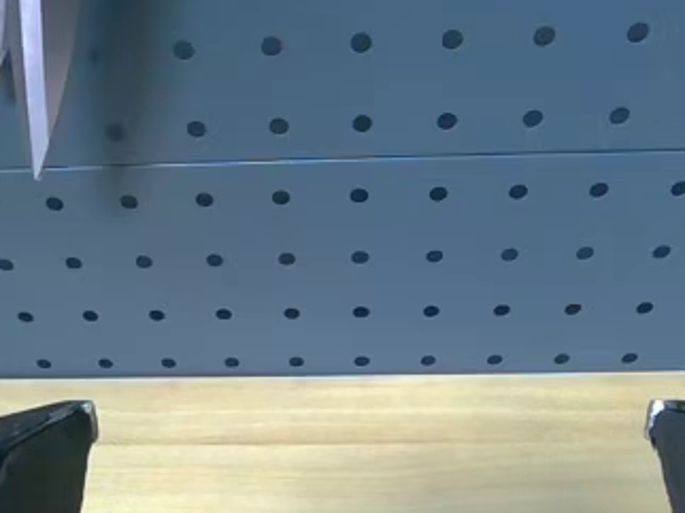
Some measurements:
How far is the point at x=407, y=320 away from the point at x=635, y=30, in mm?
Straight line: 137mm.
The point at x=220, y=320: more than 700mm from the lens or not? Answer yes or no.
no
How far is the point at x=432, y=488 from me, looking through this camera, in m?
0.298m or so.
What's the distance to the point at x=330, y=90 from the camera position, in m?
About 0.271m.
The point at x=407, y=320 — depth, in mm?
343mm, roughly.
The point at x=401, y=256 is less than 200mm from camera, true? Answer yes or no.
no
